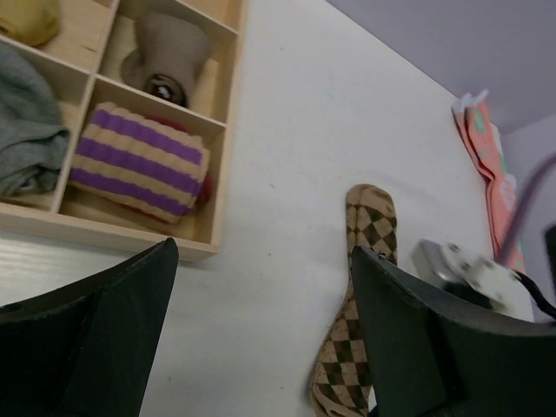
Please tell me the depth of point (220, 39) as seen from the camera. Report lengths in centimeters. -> I'd estimate 33.8 centimeters.
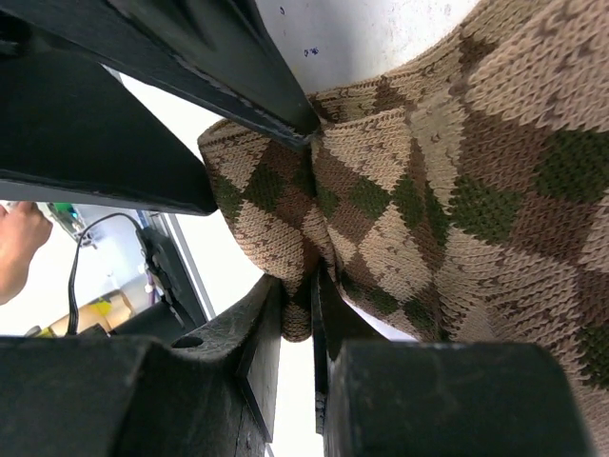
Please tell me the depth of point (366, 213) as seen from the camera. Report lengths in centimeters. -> I'd estimate 11.1 centimeters.
